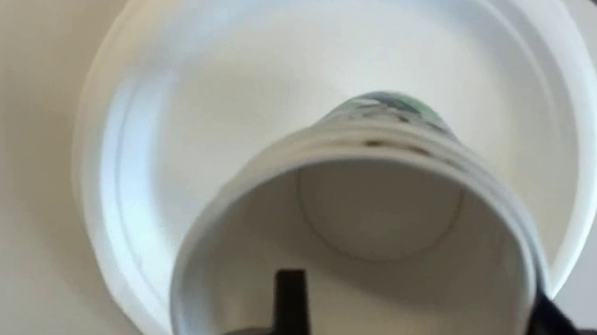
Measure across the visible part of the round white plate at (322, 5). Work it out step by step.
Real size ≈ 21.9 cm
Opposite edges: (74, 146), (595, 75)
Size in pixels = √((595 - 74)² + (146 - 75)²) = 526 px
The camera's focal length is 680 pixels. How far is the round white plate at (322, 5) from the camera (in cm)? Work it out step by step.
Distance from the camera = focal length · real size / size in pixels = 680 · 21.9 / 526 = 28.3 cm
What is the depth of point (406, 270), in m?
0.228
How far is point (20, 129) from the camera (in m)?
0.292
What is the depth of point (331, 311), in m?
0.219
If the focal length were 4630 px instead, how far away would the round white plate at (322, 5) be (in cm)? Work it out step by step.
Distance from the camera = focal length · real size / size in pixels = 4630 · 21.9 / 526 = 192.8 cm
